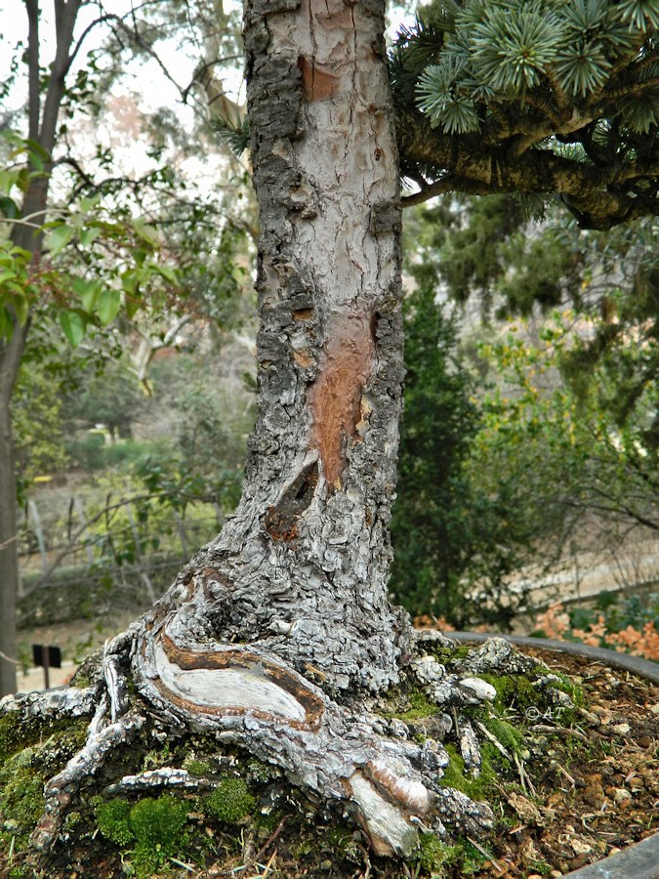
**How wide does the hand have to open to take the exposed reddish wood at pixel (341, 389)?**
About 0.037 metres across.

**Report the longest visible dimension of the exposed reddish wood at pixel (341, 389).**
Roughly 0.127 metres at its longest.

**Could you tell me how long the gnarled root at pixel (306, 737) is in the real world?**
That's around 0.264 metres.

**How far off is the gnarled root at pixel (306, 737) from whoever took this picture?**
0.664 metres from the camera.

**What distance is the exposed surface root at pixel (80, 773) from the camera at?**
Estimated at 0.682 metres.

